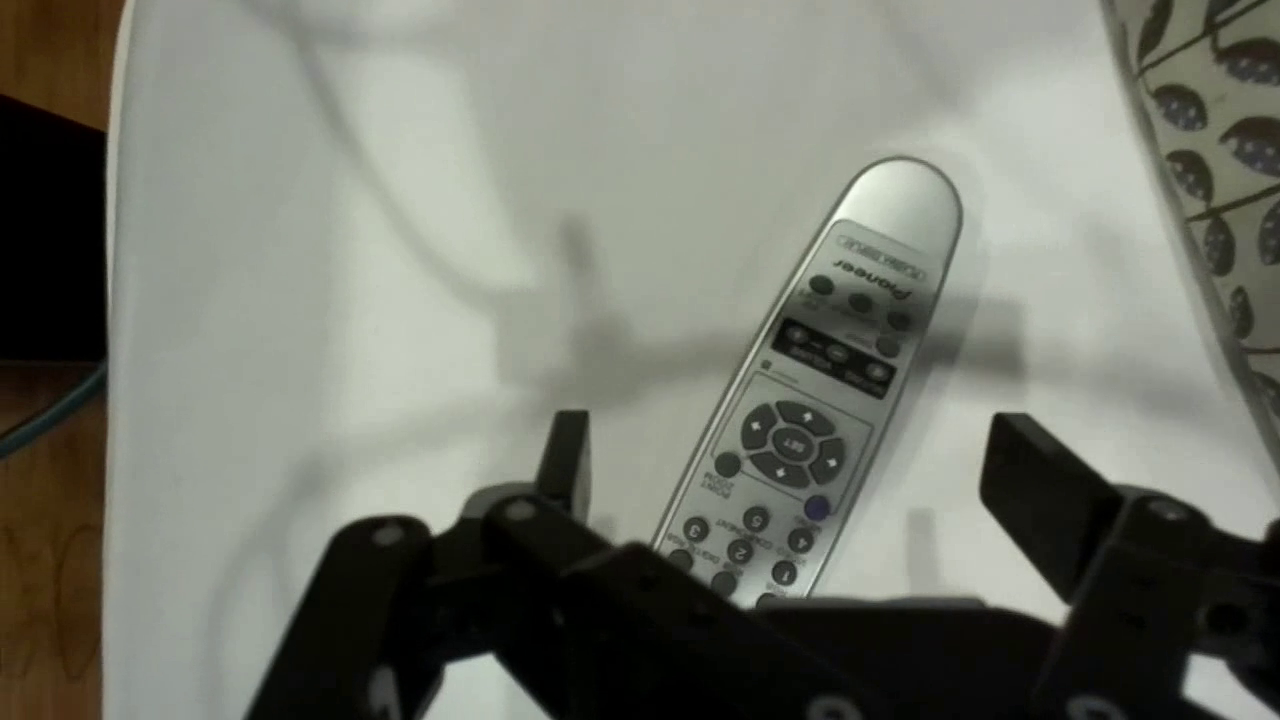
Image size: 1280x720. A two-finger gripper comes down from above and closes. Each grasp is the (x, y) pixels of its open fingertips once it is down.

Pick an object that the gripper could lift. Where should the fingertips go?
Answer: [[716, 325], [927, 417]]

